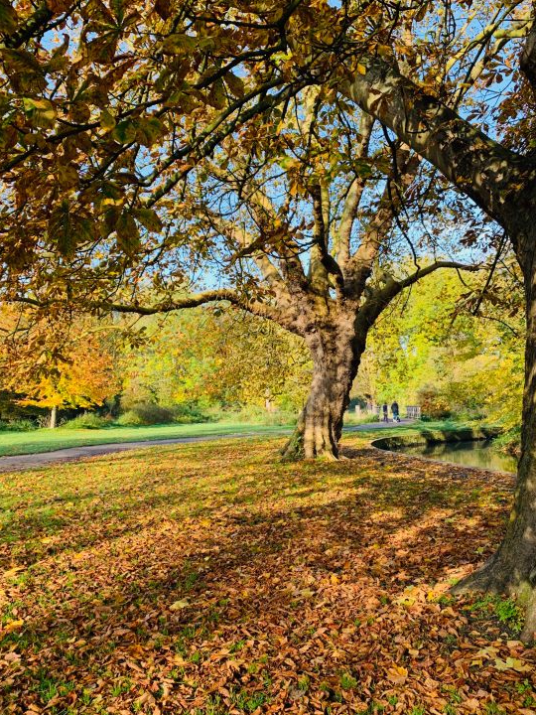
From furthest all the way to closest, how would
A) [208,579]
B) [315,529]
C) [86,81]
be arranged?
1. [315,529]
2. [208,579]
3. [86,81]

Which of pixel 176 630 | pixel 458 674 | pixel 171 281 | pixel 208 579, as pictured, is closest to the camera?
pixel 458 674

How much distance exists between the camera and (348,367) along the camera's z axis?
12419mm

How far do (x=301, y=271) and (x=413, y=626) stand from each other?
960cm

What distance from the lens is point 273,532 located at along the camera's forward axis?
6.42 m

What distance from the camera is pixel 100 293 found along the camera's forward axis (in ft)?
23.1

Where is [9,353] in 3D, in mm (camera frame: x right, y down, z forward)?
(-4055, -67, 7785)

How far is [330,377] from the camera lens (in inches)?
493

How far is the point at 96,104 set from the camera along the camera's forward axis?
2.20m

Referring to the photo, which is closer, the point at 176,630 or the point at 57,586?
the point at 176,630

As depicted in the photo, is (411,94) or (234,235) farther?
(234,235)

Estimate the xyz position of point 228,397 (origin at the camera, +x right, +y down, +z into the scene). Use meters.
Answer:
(-1.64, 1.69, 20.57)

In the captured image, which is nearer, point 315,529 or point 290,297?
point 315,529

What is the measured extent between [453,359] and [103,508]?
44.5ft

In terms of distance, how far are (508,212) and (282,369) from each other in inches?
581

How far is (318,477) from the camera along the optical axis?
10402 millimetres

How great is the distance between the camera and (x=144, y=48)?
5.43 meters

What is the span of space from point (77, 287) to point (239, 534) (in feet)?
12.1

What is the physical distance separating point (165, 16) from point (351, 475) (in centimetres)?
955

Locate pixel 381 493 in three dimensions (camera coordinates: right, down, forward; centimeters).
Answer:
(204, 244, 875)

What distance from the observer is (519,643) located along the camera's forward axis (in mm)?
3329

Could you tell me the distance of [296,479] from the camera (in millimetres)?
10225

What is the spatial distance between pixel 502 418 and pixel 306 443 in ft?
28.4
